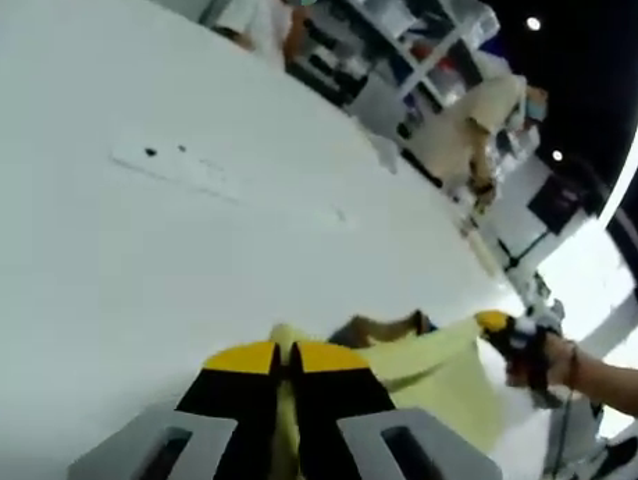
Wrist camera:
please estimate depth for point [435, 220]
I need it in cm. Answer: I'd estimate 81.1 cm.
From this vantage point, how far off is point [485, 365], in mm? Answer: 423 mm or so.
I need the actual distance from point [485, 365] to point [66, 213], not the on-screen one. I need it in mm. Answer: About 580 mm apart.
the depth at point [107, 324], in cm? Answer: The camera is 11.0 cm from point [107, 324].
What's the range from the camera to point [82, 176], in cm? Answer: I'd estimate 14.0 cm.
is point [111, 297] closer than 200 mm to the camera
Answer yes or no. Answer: yes
